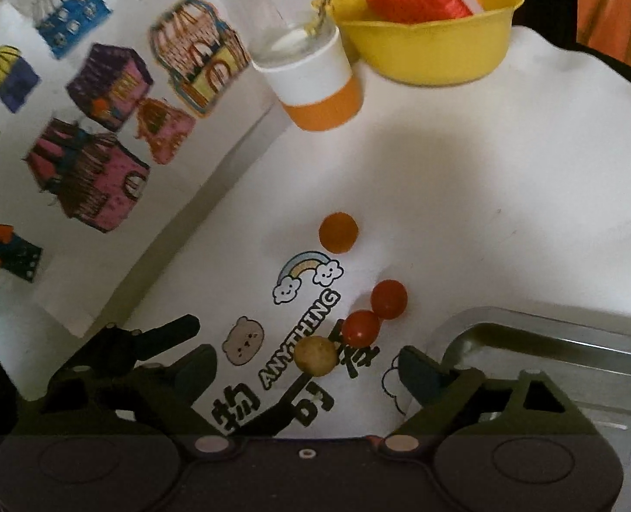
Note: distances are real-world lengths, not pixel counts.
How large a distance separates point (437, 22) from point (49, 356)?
18.81 inches

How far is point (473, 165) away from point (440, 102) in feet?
0.29

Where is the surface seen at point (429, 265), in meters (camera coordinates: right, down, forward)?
(0.080, 0.006, 0.219)

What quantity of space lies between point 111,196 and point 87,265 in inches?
2.69

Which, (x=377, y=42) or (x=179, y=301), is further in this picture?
(x=179, y=301)

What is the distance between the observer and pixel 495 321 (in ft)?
0.56

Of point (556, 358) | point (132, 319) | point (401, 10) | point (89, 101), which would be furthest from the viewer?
point (132, 319)

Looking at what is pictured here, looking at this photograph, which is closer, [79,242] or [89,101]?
[89,101]

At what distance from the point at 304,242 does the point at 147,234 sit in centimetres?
14.9

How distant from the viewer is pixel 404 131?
0.28 meters

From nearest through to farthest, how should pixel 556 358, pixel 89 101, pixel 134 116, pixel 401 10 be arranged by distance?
pixel 556 358
pixel 89 101
pixel 134 116
pixel 401 10

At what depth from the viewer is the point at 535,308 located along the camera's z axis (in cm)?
17.6

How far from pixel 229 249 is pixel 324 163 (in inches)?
4.66

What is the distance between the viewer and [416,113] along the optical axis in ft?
0.93

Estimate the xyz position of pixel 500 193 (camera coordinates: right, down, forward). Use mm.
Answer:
(143, -50, 219)

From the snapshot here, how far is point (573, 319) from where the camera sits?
0.16m

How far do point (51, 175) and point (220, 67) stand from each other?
17.4cm

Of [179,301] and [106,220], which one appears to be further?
[179,301]

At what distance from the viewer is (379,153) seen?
10.93 inches

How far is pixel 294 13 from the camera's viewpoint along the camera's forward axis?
25.3 centimetres

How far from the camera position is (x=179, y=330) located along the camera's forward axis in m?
0.22

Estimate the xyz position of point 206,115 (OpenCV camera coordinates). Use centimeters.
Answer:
(-9.8, -12.9, 26.4)

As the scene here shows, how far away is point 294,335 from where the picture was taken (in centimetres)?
23.2
